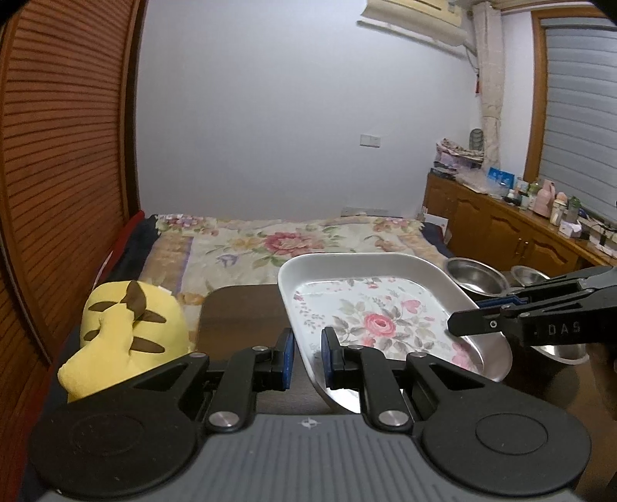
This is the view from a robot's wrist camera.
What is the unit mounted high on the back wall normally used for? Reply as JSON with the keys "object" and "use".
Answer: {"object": "air conditioner", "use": "cooling or heating the air in a room"}
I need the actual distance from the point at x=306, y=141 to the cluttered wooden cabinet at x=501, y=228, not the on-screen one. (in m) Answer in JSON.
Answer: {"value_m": 1.52}
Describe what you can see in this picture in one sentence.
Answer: Behind my black gripper is a room with a white flower-patterned tray, a yellow plush toy with brown markings, metal bowls, a bed with a floral cover, and a wooden cabinet with items on top.
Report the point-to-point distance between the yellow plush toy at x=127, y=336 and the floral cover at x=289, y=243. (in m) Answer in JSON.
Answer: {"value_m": 0.93}
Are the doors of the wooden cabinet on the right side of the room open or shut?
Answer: The cabinet doors are shut.
